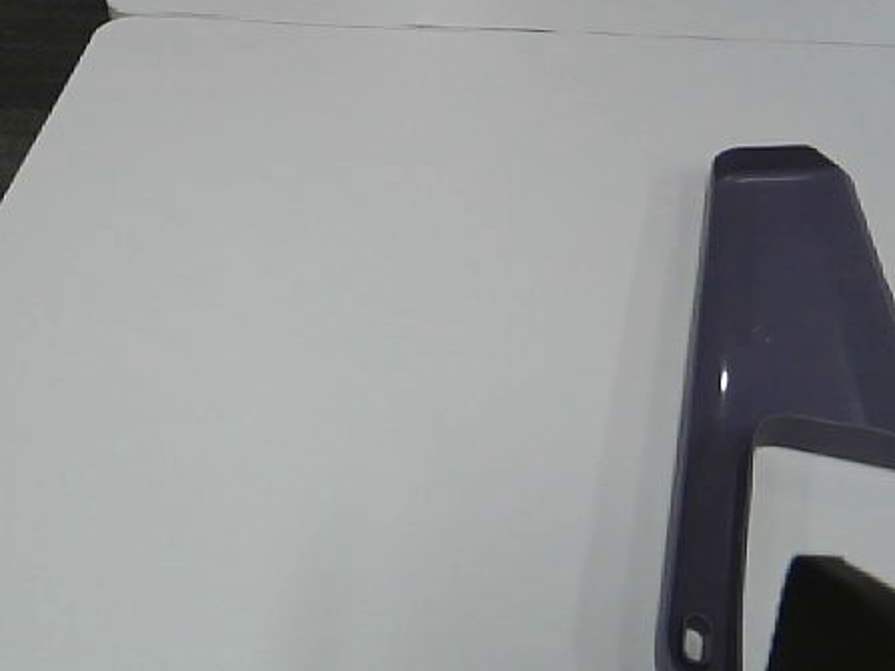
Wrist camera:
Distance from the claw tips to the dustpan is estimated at 0.383 meters.
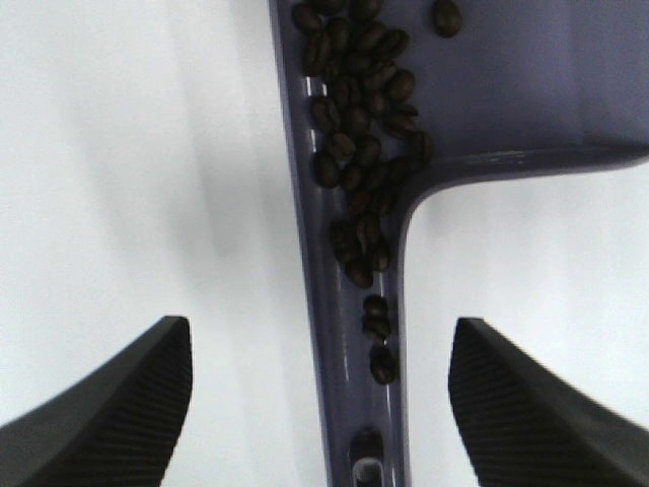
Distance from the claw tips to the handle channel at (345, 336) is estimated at 0.057 meters.
